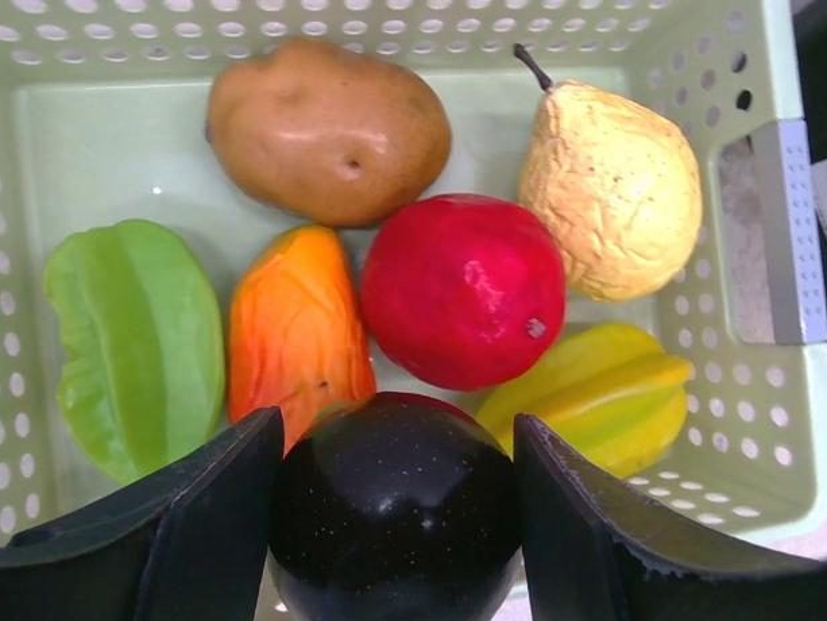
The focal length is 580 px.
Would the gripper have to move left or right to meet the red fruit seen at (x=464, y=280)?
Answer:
right
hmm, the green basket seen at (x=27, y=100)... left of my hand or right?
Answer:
left
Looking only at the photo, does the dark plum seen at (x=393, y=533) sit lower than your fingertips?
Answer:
yes
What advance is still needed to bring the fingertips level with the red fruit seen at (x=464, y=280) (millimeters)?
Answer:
about 54 mm
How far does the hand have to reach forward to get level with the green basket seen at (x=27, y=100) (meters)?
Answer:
about 0.137 m
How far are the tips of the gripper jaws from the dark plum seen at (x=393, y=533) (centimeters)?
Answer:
about 3.8 cm
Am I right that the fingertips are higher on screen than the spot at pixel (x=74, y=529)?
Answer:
yes
